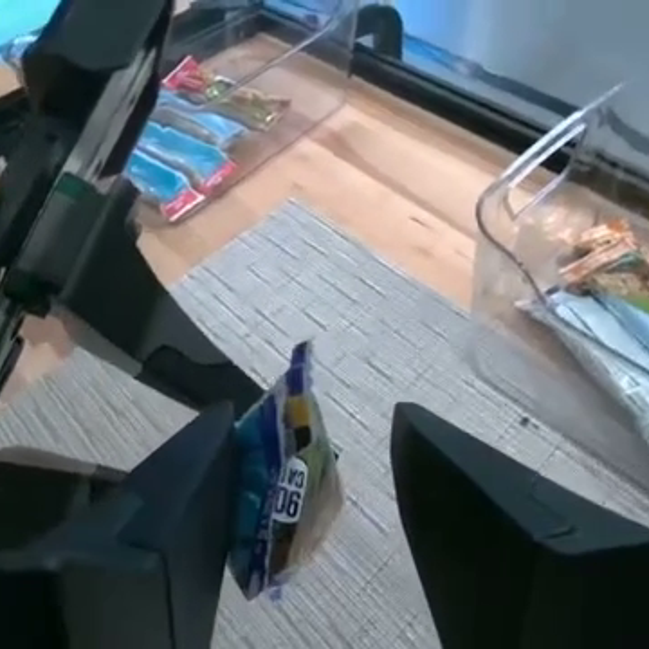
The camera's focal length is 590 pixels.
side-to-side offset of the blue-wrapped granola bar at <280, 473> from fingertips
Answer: left 0.007 m
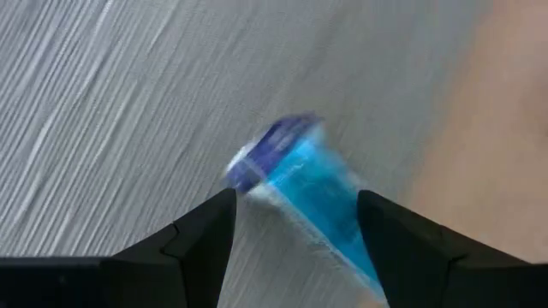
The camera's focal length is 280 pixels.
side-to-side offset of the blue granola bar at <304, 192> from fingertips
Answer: right 0.001 m
